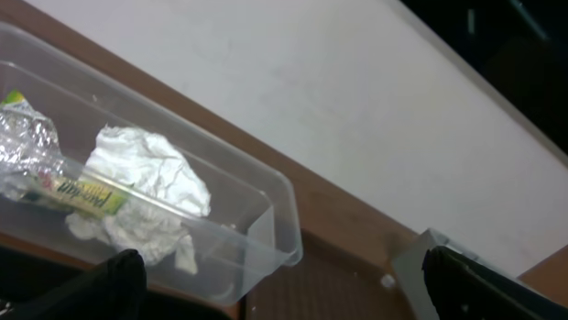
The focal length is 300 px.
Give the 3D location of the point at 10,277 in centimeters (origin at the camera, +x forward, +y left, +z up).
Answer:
(20.1, 18.7, -8.0)

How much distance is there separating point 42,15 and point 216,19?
293mm

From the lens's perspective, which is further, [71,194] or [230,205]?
[230,205]

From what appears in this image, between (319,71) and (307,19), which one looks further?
(319,71)

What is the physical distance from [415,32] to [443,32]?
54mm

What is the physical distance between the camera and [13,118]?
0.261m

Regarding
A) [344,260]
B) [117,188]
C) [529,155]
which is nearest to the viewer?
[117,188]

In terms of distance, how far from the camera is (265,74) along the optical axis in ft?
1.921

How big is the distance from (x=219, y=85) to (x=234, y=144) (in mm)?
126

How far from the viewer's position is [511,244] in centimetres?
85.8

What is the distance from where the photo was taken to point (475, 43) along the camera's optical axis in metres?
0.575

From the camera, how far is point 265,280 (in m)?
0.348

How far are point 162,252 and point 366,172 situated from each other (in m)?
0.556

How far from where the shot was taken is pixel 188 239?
0.232 metres

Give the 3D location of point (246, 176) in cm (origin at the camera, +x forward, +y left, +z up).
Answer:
(35.1, 4.4, -1.9)

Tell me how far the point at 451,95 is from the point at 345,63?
9.52 inches

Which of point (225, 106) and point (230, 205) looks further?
point (225, 106)

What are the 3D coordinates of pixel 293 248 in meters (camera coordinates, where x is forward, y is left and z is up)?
(0.267, -0.008, -0.079)

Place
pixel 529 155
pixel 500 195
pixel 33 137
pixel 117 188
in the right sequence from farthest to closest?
1. pixel 500 195
2. pixel 529 155
3. pixel 33 137
4. pixel 117 188

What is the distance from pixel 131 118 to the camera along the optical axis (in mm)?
308

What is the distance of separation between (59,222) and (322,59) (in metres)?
0.491

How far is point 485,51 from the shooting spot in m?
0.584

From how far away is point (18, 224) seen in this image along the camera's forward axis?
0.731 ft
